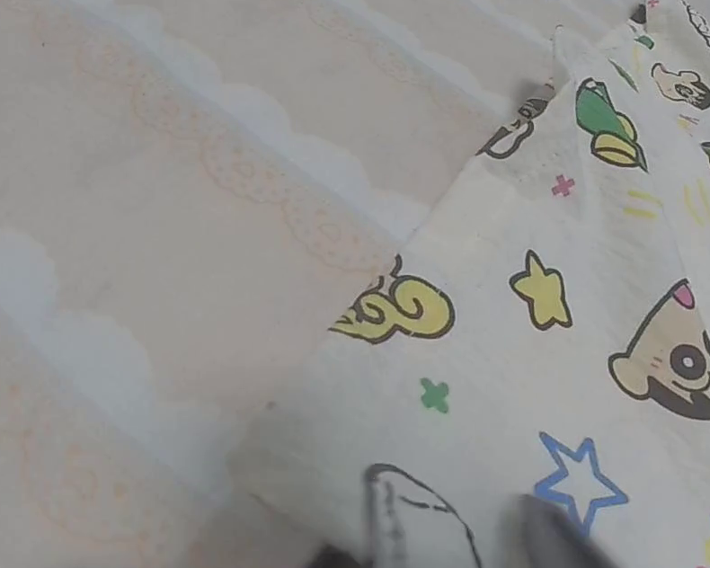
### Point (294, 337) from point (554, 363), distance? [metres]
About 0.064 metres.

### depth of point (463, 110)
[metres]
Somewhere near 0.156 metres.

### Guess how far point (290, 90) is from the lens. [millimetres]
Close to 139 millimetres.

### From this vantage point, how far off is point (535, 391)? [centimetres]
The camera is 10.4 centimetres from point (535, 391).

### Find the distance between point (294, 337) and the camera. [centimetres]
It's roughly 10.1 centimetres from the lens.

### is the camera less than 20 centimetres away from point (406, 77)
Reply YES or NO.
YES.

